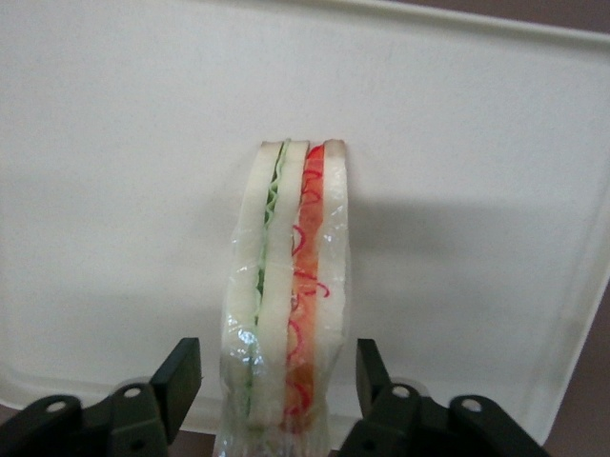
> Operator check: the tray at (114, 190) left or right of TCP?
left
> Which way should you move, and how far in each direction, so you point directly at the sandwich? A rough figure will do. Write numbers in words.
right four millimetres, then up twenty-eight millimetres
> Forward distance along the tool axis, fingertips to the tray? A rough figure will do. Write numbers in words.
sixty millimetres
> Gripper-frame vertical error to the tray? A rough figure will do. Write numbers in words.
up sixty-eight millimetres
